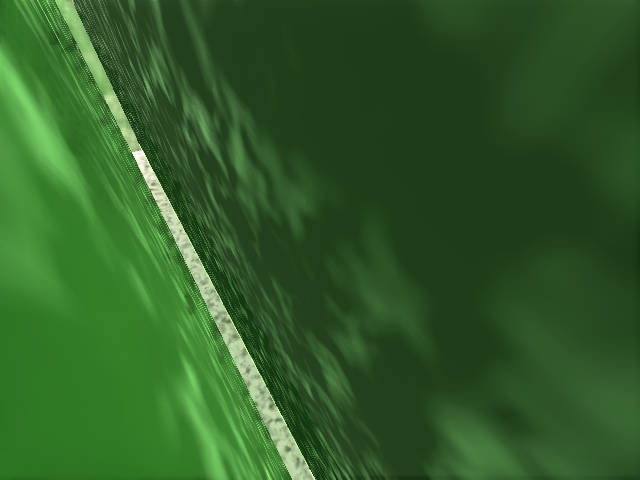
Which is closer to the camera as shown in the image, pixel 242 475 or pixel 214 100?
pixel 242 475

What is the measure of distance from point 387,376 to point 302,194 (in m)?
0.12

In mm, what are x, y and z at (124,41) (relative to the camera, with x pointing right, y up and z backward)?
(-364, 369, -515)

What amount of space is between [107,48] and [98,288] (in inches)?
50.56

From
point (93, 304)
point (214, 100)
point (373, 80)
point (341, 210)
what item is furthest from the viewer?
point (214, 100)

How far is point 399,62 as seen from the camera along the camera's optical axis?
7.5 centimetres

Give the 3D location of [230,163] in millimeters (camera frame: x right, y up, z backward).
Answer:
(-83, 71, -257)

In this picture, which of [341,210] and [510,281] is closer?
[510,281]

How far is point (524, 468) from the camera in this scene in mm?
100

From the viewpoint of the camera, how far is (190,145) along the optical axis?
1.285 ft

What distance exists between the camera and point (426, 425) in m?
0.15

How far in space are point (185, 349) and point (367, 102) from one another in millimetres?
156

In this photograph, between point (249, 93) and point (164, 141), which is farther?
point (164, 141)

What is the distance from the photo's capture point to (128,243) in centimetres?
14.4

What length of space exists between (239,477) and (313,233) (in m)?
0.13

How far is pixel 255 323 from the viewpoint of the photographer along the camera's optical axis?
2.135 feet

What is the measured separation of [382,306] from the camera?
0.14 meters

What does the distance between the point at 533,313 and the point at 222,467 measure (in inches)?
4.78

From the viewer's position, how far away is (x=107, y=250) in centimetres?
9.8

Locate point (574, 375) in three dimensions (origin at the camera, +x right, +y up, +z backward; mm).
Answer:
(65, -35, -71)

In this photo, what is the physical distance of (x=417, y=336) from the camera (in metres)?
0.12

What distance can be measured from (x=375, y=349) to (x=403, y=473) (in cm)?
13.0

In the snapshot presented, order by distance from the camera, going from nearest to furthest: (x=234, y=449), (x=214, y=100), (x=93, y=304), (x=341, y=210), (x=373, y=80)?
(x=93, y=304) < (x=373, y=80) < (x=341, y=210) < (x=234, y=449) < (x=214, y=100)
